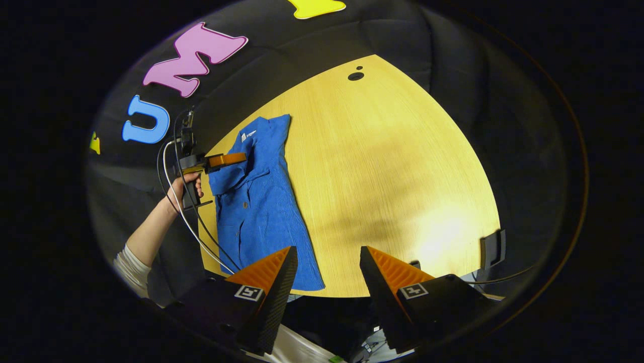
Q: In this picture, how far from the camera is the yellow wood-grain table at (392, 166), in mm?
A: 284 millimeters
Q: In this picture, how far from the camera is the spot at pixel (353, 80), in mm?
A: 394 millimeters
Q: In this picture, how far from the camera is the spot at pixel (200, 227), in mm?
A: 641 millimeters
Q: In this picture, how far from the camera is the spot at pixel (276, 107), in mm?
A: 536 millimeters
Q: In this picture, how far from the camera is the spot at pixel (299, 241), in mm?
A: 328 millimeters
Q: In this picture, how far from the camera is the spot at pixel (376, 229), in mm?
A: 269 millimeters
